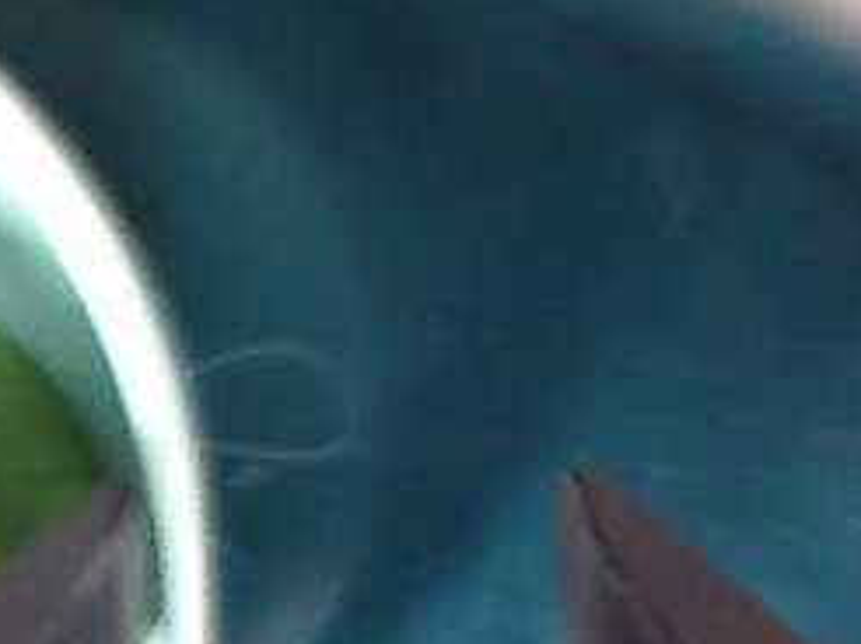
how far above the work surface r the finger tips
0.055 metres
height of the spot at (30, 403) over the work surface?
0.032 metres
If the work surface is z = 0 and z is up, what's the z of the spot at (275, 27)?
0.000 metres
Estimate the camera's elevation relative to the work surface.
0.176 metres
